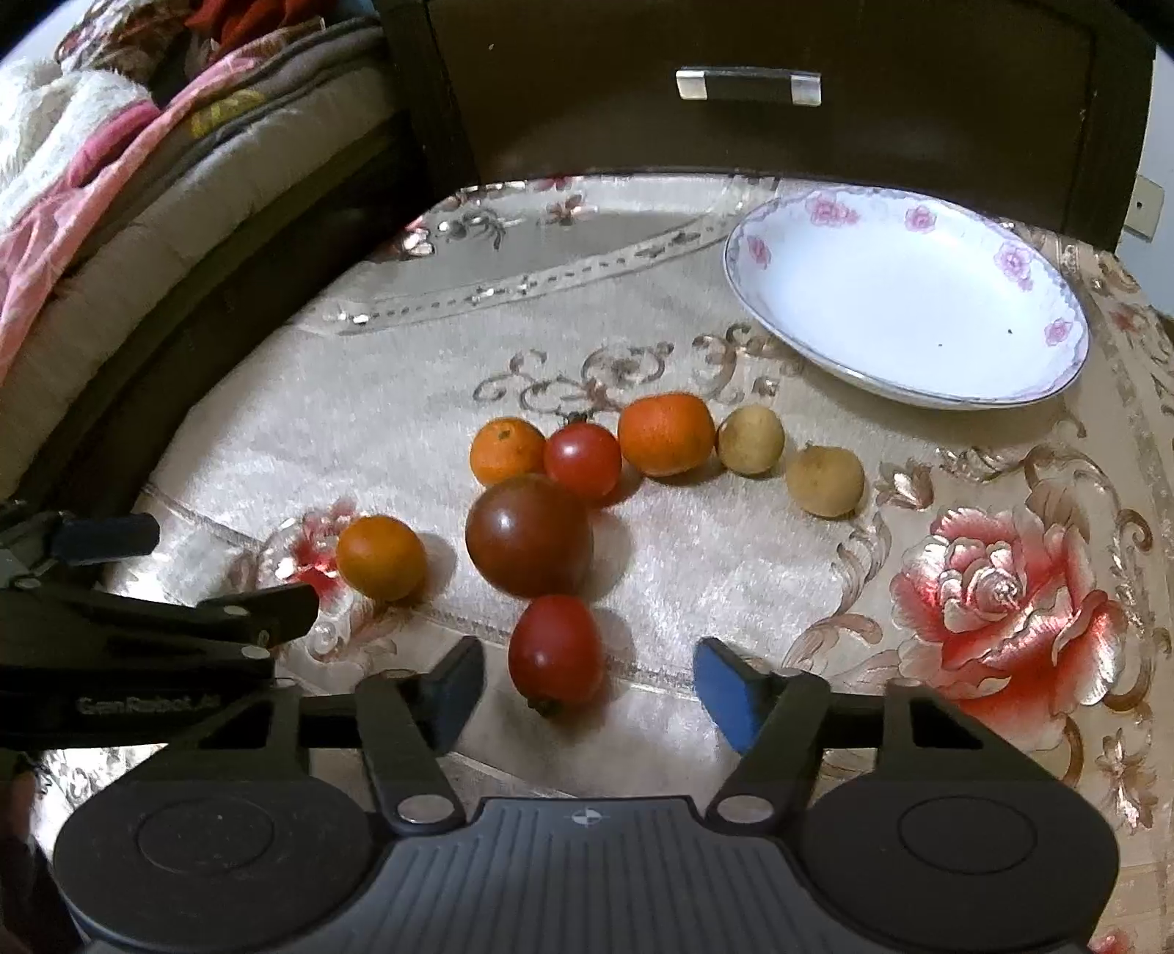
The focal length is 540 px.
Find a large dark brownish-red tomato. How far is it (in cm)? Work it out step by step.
Position in the image: (527, 531)
Opposite edges: (466, 542), (591, 529)
Size in pixels = sqrt((591 - 466)**2 + (542 - 529)**2) = 126 px
Real size ~ 3.9 cm
Distance = focal length * real size / size in pixels = 540 * 3.9 / 126 = 16.7 cm
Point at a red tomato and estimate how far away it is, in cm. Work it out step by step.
Position in the image: (585, 459)
Opposite edges: (551, 436), (619, 479)
Size in pixels = sqrt((619 - 551)**2 + (479 - 436)**2) = 80 px
Real size ~ 2.8 cm
Distance = focal length * real size / size in pixels = 540 * 2.8 / 80 = 18.9 cm
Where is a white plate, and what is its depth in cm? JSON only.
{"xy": [910, 296], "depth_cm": 21.6}
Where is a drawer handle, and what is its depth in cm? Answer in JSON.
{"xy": [752, 84], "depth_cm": 23.2}
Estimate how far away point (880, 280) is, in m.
0.23
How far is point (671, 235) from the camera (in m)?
0.29
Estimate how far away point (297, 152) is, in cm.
27.5
